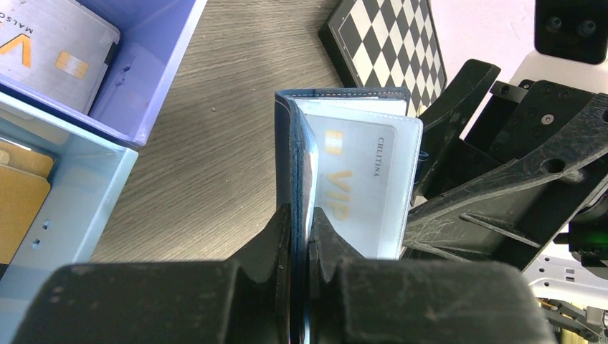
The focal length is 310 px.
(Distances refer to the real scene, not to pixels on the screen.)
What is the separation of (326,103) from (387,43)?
1.054 feet

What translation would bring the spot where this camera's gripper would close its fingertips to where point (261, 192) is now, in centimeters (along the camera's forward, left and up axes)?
(11.2, 3.3, 0.2)

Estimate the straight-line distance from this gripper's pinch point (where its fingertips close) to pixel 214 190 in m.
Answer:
0.098

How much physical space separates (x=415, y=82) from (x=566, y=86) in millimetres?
343

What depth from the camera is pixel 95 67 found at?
0.149m

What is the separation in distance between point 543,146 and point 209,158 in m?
0.198

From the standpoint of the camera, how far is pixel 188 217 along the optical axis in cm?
20.9

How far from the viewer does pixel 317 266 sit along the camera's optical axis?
2.97 inches

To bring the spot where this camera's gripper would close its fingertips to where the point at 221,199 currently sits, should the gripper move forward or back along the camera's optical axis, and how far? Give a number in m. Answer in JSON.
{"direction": "forward", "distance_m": 0.080}

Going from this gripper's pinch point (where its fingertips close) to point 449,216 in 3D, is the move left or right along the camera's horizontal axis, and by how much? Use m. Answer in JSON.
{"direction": "right", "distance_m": 0.074}

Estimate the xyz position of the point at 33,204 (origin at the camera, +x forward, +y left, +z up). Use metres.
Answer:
(0.130, 0.115, -0.014)

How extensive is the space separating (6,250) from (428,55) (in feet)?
1.932

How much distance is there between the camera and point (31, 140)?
0.132 metres

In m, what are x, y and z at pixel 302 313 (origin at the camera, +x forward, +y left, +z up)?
(0.098, 0.001, -0.045)

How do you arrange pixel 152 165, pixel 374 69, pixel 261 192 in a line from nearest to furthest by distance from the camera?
1. pixel 152 165
2. pixel 261 192
3. pixel 374 69

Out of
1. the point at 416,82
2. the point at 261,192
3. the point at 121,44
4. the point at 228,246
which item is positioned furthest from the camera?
the point at 416,82

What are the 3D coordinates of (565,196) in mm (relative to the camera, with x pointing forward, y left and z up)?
(152, -130, -12)

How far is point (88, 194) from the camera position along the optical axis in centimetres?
10.6

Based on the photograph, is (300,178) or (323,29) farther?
(323,29)

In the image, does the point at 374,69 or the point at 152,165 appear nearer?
the point at 152,165

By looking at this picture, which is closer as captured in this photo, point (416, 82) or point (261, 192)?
point (261, 192)

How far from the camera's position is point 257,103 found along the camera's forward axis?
25.5 centimetres

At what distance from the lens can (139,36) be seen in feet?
0.496

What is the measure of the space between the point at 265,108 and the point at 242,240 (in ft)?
0.363

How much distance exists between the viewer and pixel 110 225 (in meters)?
0.171

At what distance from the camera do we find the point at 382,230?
143 millimetres

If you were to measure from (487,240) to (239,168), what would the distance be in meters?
0.173
